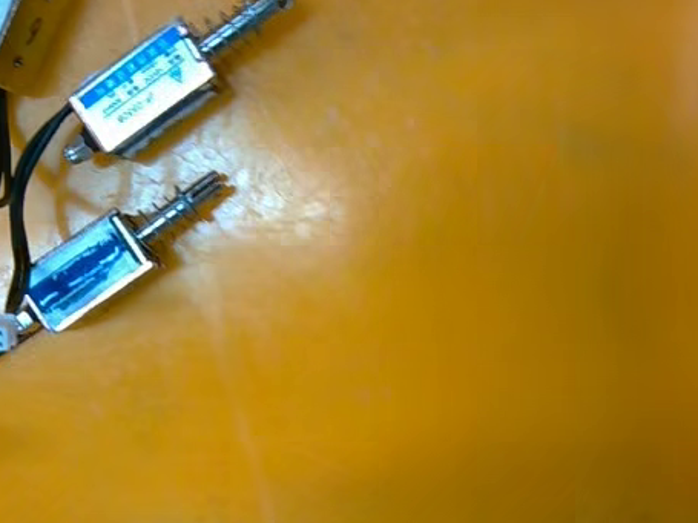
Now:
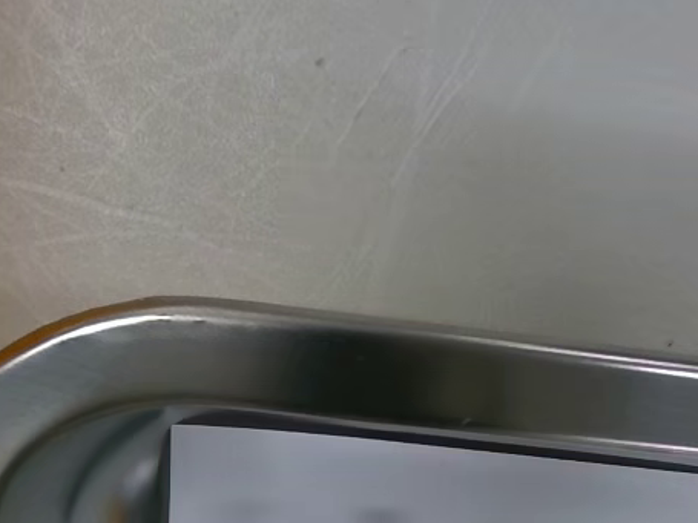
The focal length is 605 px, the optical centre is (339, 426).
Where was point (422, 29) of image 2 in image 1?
out of view
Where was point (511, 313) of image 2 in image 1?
out of view
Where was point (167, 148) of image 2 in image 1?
out of view
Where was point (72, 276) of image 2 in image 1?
out of view
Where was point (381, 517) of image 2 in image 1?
out of view
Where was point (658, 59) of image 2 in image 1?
out of view
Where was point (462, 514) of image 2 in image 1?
out of view
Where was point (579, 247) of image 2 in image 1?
out of view
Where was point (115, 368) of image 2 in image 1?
out of view
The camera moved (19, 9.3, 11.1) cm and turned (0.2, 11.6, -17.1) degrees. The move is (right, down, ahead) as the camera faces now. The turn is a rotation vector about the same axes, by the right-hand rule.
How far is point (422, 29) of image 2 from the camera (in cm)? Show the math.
Match in image 1: out of view, so can't triangulate
Depth ≈ 8.5 cm
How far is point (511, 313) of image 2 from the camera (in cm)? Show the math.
Match in image 1: out of view, so can't triangulate
Depth ≈ 10.0 cm
